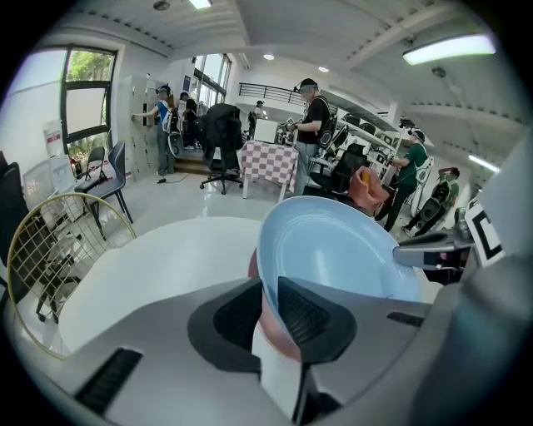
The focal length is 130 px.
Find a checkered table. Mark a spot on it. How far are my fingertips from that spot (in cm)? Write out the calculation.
Where the fingertips would meet: pixel (278, 274), depth: about 11.0 cm
Checkered table: pixel (267, 158), depth: about 139.6 cm
Forward = object depth - fingertip depth = 139.6 - 11.0 = 128.6 cm
Right of the fingertips: about -3.2 cm
Down from the fingertips: about -73.3 cm
Straight-line distance = sqrt(forward^2 + right^2 + down^2) = sqrt(128.6^2 + (-3.2)^2 + (-73.3)^2) = 148.1 cm
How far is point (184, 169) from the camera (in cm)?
211.0
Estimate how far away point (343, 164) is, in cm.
180.7
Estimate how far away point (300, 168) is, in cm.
156.6
